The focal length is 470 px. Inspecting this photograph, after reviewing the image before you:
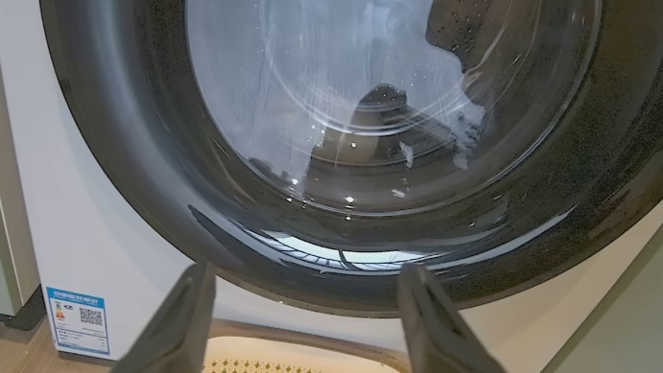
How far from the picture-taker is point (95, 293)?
51.9cm

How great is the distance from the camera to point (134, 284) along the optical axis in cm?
50.7

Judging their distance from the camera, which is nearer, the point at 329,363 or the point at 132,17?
the point at 132,17

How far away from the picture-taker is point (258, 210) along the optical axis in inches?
16.71

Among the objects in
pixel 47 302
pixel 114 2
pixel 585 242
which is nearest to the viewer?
pixel 114 2

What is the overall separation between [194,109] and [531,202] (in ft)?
0.95

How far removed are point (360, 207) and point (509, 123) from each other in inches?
5.76

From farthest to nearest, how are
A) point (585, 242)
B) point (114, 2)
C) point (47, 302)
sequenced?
point (47, 302) > point (585, 242) > point (114, 2)

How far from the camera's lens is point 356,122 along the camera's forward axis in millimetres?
406

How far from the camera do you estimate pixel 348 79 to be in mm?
386

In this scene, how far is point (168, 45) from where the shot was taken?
0.36 meters

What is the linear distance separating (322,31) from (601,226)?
0.27 meters

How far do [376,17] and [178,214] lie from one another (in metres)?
0.23

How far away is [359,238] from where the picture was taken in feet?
1.44

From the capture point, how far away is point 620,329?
0.52 meters

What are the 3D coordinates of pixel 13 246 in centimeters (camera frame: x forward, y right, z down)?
(49.7, -35.3, 6.7)

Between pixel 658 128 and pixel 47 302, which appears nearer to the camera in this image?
pixel 658 128

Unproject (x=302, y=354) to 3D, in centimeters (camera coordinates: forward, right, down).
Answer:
(54.1, -3.4, 19.8)

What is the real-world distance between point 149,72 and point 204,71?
0.04 m

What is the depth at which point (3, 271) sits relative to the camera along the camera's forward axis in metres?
0.51

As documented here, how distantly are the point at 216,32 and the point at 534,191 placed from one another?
11.29 inches

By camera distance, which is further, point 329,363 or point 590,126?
point 329,363

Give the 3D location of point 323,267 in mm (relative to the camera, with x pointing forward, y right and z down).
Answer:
(442, -8, 77)
